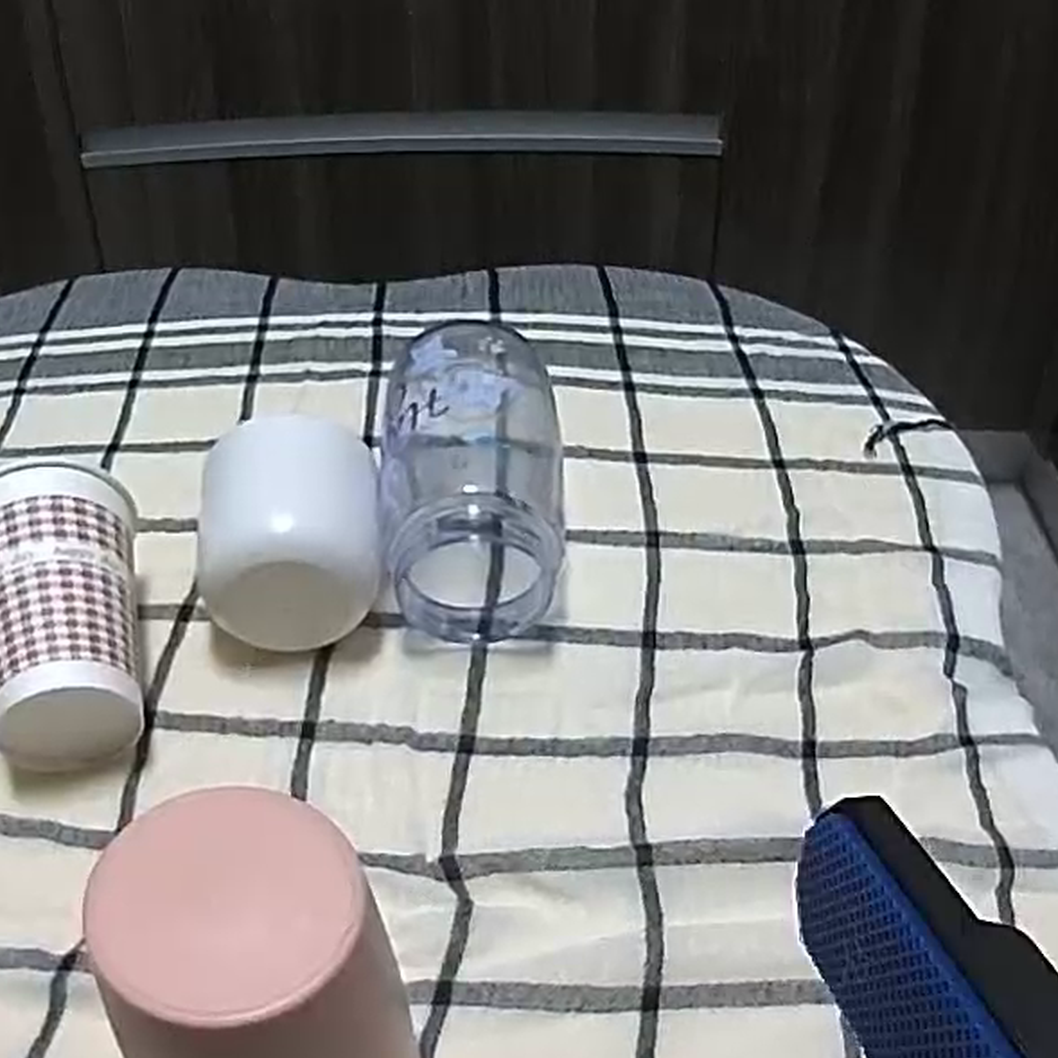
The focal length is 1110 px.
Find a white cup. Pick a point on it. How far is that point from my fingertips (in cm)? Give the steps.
Where the fingertips would meet: pixel (378, 808), depth ≈ 12.9 cm
White cup: pixel (286, 570), depth ≈ 36.9 cm
Forward = object depth - fingertip depth = 36.9 - 12.9 = 24.0 cm
Right of the fingertips ≈ -2.9 cm
Down from the fingertips ≈ -1.4 cm
Total distance = √(forward² + right² + down²) = √(24.0² + (-2.9)² + (-1.4)²) = 24.2 cm
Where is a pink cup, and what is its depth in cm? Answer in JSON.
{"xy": [238, 943], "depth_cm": 19.8}
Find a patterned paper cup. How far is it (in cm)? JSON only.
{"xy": [47, 529], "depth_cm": 36.7}
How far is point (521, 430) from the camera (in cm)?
39.3
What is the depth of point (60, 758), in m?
0.354
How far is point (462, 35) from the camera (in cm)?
87.9
